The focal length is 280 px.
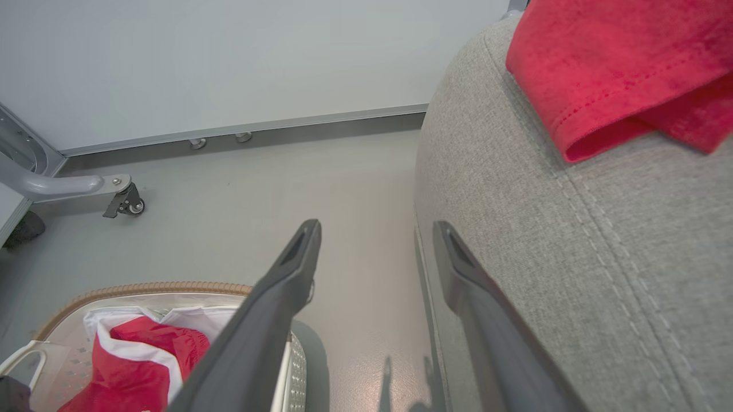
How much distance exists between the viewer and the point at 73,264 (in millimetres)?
515

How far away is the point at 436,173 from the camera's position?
0.23m

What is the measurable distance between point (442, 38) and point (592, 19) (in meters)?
0.41

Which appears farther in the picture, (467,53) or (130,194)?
(130,194)

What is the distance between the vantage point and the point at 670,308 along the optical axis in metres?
0.09

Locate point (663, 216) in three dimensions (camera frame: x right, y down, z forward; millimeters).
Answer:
(113, 4, 101)

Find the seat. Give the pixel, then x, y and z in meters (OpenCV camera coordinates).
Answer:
(572, 240), at (0.089, 0.015, 0.119)

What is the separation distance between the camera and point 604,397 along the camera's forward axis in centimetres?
9.5

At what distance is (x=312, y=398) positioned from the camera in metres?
0.36

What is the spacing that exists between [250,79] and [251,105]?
2.17 inches

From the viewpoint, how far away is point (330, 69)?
50.4 cm

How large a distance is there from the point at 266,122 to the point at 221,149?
0.541ft

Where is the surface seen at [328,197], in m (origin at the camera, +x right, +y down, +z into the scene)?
(-0.073, -0.015, 0.550)

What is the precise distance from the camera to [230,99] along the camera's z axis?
1.758 ft

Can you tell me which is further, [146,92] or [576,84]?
[146,92]

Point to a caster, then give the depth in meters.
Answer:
(123, 201), 0.526 meters

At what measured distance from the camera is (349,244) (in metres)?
0.48

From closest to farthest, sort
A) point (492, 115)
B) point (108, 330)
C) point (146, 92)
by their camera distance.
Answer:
point (492, 115) < point (108, 330) < point (146, 92)

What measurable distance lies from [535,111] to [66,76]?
2.384 feet
